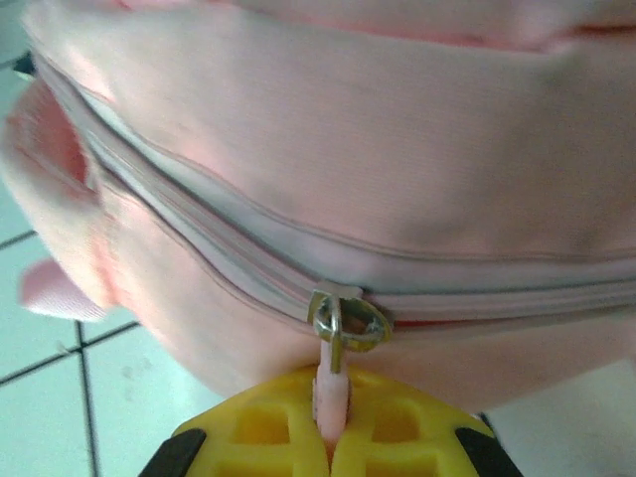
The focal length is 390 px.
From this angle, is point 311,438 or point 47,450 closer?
point 311,438

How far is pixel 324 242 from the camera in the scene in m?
0.08

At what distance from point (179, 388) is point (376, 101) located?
0.20 meters

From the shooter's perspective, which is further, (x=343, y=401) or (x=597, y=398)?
(x=597, y=398)

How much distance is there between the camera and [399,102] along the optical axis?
7.4 centimetres

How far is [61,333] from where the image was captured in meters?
0.25

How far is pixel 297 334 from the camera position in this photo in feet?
0.28

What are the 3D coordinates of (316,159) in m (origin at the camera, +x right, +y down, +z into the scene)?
(0.000, -0.016, 0.078)

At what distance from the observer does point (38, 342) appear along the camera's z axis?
248mm

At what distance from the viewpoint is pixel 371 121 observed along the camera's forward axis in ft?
0.25

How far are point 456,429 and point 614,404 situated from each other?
0.567 feet

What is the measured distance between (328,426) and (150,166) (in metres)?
0.07

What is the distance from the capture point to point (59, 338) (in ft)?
0.81

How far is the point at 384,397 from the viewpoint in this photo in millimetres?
73

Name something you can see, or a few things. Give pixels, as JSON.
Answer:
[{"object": "metal ring", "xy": [345, 321]}]

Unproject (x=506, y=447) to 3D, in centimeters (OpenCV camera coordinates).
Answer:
(8.8, 9.6, 18.2)

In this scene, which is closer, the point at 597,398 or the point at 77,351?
the point at 597,398

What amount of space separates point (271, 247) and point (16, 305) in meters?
0.27
